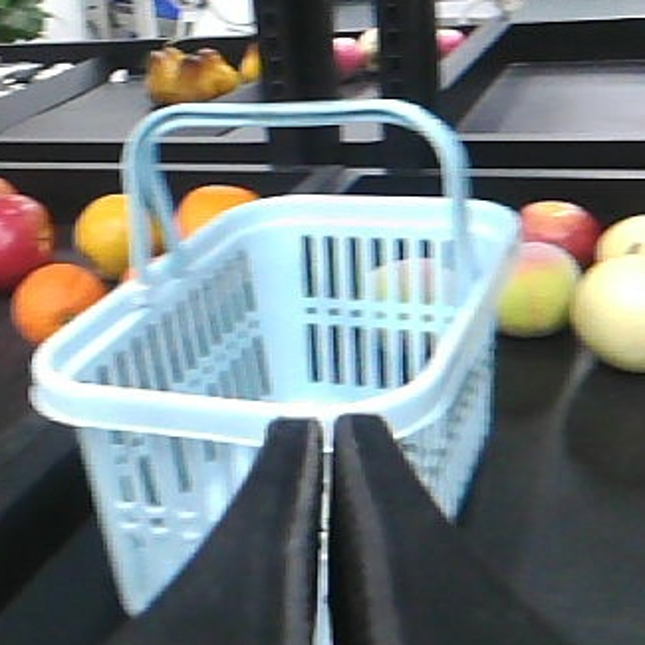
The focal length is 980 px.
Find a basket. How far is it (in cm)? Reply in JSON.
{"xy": [308, 304], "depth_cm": 67.4}
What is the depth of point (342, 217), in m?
0.647
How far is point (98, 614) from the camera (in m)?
0.508
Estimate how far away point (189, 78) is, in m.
1.604
